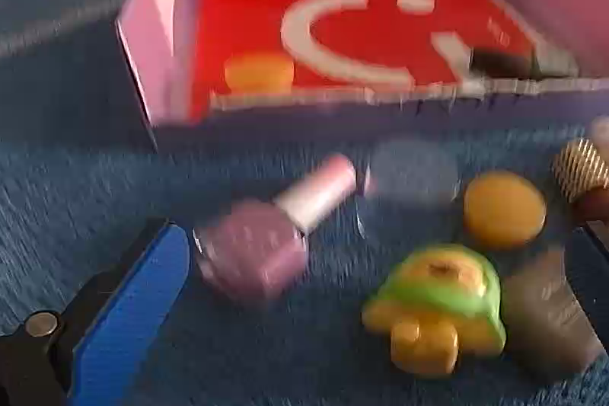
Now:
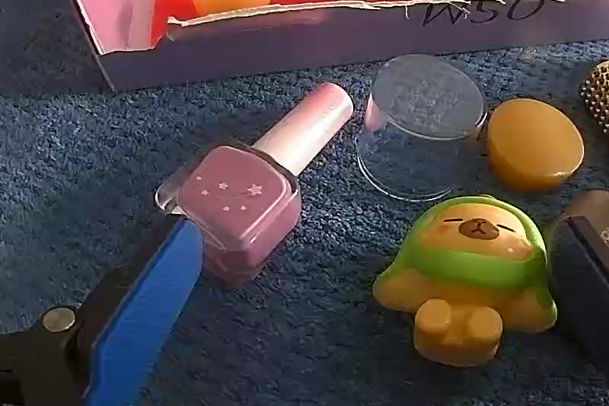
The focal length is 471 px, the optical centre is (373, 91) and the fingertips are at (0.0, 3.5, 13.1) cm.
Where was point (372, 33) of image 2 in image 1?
[373, 119]
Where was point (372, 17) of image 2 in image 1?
[372, 109]
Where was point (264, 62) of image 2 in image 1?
[283, 135]
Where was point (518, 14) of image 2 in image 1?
[497, 106]
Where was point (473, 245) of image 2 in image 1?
[441, 279]
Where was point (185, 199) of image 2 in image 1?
[218, 243]
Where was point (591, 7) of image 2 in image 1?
[564, 98]
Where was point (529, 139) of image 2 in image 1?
[500, 207]
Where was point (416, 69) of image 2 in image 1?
[409, 150]
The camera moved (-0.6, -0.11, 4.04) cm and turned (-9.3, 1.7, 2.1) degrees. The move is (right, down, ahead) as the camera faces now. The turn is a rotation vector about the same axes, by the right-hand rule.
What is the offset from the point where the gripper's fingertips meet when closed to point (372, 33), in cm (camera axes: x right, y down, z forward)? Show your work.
In image 1: (373, 119)
Lens distortion: small
With the camera's turn undone = (373, 119) rotated by (9.3, -1.7, -2.1) degrees = (359, 43)
Shift in x = 359 - 372 = -13 px
Pixels from centre = 359 - 373 = -14 px
Depth = (focal length × move right - pixels from centre × move ahead) / shift = (471 × (-0.6) - (-14) × 4.04) / (-13) = (-282.6 - (-56.56)) / (-13) = -226.04 / (-13) = 17.4 cm
Right of the camera = (x - centre x) × depth / focal length = (372 - 373) × 17.4 / 471 = 0.0 cm
Down from the camera = (y - centre y) × depth / focal length = (33 - 91) × 17.4 / 471 = -2.1 cm
From the fingertips = (right, down, depth) - fingertips = (0.0, -2.1, 17.4) - (0.0, 3.5, 13.1) = (0.0, -5.6, 4.3) cm
Between the fingers? no
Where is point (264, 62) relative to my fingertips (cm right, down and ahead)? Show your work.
In image 1: (283, 135)
Lens distortion: small
With the camera's turn undone = (283, 135) rotated by (9.3, -1.7, -2.1) degrees = (269, 62)
Shift in x = 269 - 264 = 5 px, too small to triangulate
Depth by eye ≈ 18.1 cm
Right of the camera = (x - centre x) × depth / focal length = (264 - 373) × 18.1 / 471 = -4.2 cm
Down from the camera = (y - centre y) × depth / focal length = (62 - 91) × 18.1 / 471 = -1.1 cm
From the fingertips = (right, down, depth) - fingertips = (-4.2, -1.1, 18.1) - (0.0, 3.5, 13.1) = (-4.2, -4.6, 5.0) cm
Between the fingers? no
